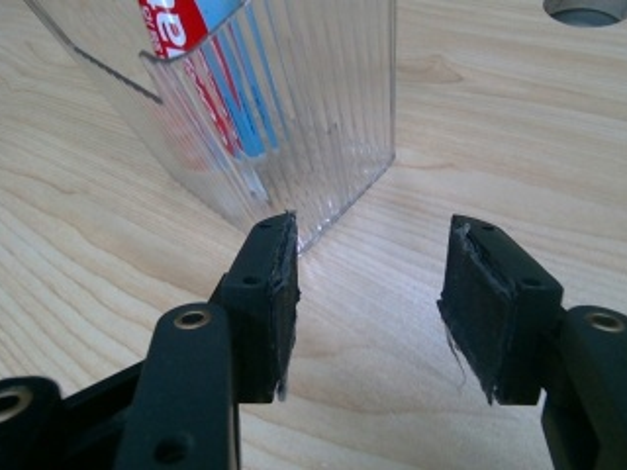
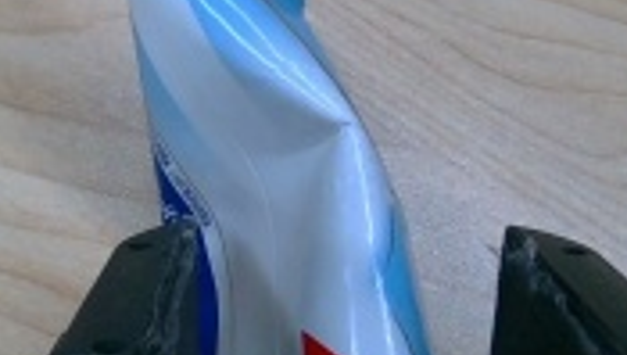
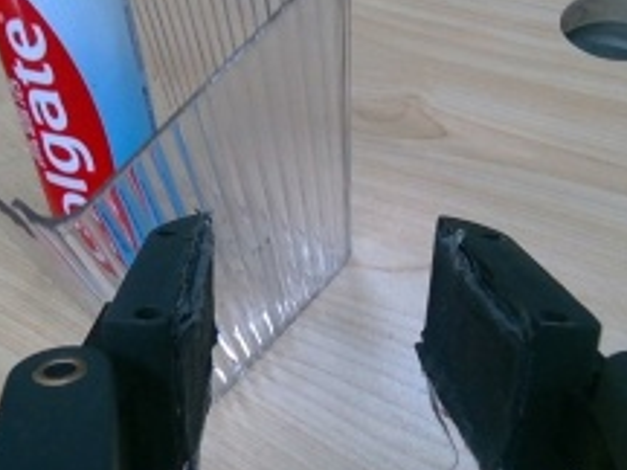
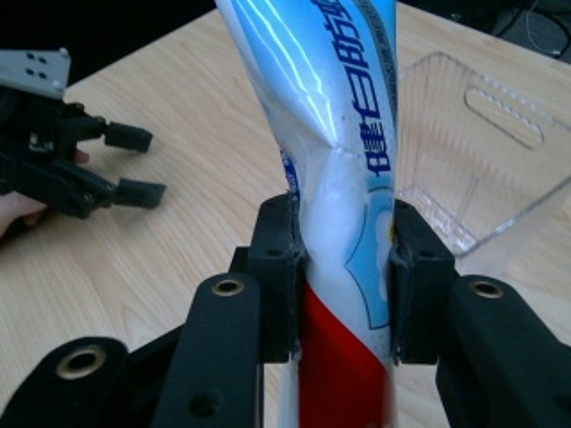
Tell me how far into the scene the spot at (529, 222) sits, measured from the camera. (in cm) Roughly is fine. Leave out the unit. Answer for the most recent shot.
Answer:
18
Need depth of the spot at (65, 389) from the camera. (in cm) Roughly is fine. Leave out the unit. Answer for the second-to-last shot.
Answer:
6
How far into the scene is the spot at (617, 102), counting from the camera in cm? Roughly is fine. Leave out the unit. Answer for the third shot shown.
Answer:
26
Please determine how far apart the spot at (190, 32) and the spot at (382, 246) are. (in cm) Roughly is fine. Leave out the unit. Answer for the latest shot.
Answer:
53
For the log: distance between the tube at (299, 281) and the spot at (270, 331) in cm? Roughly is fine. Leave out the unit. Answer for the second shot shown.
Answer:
1
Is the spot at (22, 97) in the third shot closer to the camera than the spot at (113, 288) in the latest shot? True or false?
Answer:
True.
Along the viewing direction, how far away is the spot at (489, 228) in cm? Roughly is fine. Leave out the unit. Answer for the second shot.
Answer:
14
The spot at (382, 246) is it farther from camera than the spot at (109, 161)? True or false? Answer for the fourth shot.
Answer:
False.
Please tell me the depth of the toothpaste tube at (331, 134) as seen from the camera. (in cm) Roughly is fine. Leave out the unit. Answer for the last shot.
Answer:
7
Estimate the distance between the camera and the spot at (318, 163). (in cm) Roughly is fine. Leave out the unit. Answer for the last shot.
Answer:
8
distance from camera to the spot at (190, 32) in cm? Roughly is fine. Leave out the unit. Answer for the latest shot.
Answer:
52
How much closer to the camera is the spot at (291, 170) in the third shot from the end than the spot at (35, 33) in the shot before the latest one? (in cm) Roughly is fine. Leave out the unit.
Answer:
6
